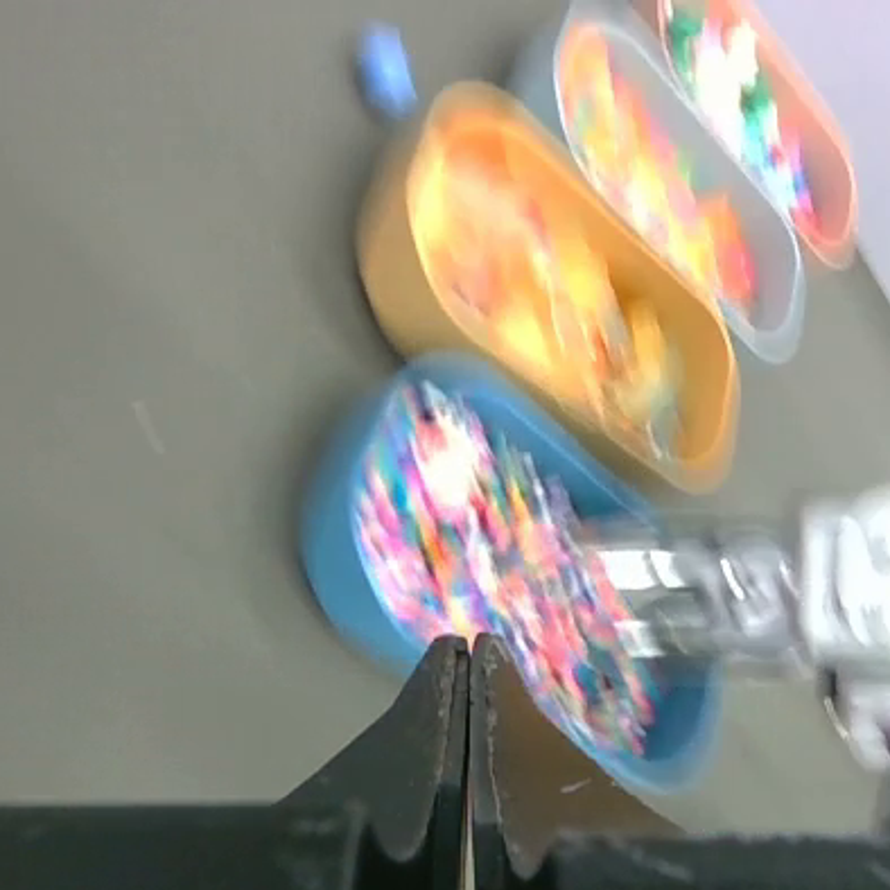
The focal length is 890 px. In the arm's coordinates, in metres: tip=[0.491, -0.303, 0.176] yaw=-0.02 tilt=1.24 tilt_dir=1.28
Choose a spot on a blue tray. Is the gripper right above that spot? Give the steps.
Blue tray: at (681, 735)
Going straight down, the gripper lands at: (161, 714)
Offset right in the image ≈ 0.212 m
Offset up in the image ≈ 0.000 m
Image right, in the arm's axes = (cos(yaw), sin(yaw)) = (cos(-0.02), sin(-0.02)) = (1.000, -0.020)
Image up, in the arm's axes = (-sin(yaw), cos(yaw)) = (0.020, 1.000)
Move = offset right × image right + offset up × image up = 0.212 × (1.000, -0.020) + 0.000 × (0.020, 1.000) = (0.212, -0.004) m
New position = tip + move = (0.491, -0.303) + (0.212, -0.004) = (0.703, -0.307) m
Distance to move = √(0.212² + (-0.004)²) = 0.212 m
Lined up (within 0.02 m)? 0.212 ≥ 0.02, so no
